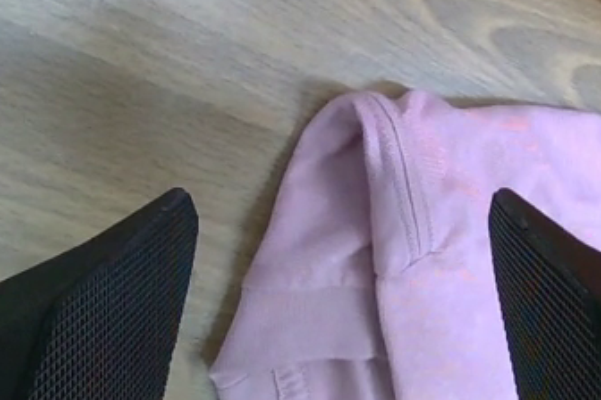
The depth of the pink t-shirt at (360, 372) is 8.7 inches.
